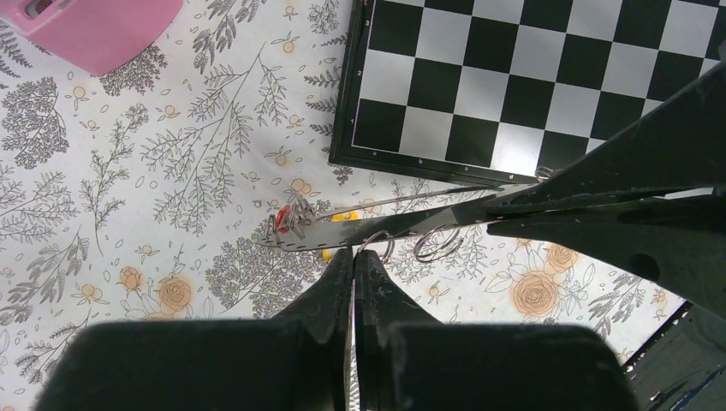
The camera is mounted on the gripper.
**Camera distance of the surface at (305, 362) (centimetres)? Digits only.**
3.9

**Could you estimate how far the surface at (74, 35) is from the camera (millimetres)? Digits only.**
240

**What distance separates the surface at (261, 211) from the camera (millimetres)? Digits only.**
305

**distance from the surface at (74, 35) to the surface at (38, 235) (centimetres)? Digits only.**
17.2

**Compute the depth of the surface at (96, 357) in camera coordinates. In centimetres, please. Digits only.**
3.1

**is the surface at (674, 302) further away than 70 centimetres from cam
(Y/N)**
N

